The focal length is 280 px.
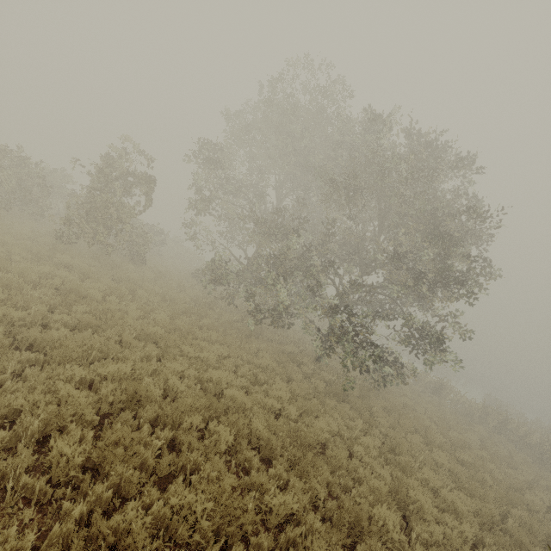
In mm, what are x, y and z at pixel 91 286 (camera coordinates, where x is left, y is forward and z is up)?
(6719, 10070, -393)

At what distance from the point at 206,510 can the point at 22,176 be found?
62.6 ft

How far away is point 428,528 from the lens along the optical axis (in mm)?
5953

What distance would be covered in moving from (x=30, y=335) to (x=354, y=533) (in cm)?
769

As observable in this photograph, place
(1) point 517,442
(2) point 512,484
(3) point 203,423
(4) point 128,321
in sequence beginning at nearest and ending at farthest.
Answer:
(3) point 203,423, (4) point 128,321, (2) point 512,484, (1) point 517,442

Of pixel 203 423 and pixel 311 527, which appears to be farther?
pixel 203 423

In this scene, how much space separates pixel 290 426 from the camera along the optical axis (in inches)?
299

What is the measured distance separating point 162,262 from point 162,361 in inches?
658

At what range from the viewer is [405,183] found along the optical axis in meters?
10.7

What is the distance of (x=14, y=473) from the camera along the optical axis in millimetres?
3506

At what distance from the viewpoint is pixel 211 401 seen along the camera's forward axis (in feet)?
21.0

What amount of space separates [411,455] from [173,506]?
8.60m

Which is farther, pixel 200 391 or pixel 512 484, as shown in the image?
pixel 512 484

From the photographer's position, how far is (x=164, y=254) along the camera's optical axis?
2805 centimetres

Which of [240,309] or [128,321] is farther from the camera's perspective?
[240,309]

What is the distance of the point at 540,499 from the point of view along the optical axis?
10828mm

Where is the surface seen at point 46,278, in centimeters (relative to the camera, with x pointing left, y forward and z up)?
(813, 980, -11)

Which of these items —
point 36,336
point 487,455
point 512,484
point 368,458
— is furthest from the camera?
point 487,455

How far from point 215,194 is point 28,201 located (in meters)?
10.9

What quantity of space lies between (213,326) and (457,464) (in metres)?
10.7

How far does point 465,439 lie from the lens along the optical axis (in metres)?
13.2

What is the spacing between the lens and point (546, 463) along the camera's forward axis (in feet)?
52.2

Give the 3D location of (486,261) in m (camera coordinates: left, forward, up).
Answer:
(-8.56, 11.16, 0.58)
